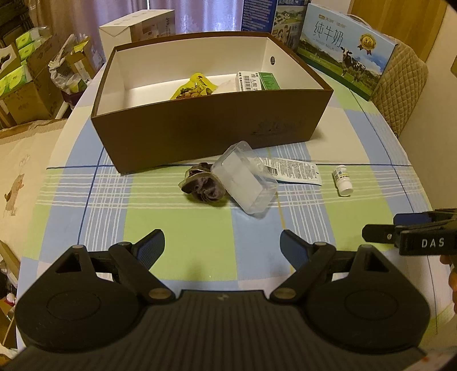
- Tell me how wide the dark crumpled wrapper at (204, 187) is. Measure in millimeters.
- Looks like 46 mm.
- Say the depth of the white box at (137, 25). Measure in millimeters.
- It's roughly 383 mm from the lens.
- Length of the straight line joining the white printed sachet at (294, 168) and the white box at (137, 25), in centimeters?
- Somewhere around 48.3 cm.
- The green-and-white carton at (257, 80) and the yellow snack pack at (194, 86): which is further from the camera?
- Farther: the yellow snack pack
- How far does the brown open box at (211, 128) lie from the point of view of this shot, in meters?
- I'd say 0.280 m.
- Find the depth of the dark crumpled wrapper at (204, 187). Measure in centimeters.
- It's roughly 25.8 cm from the lens.
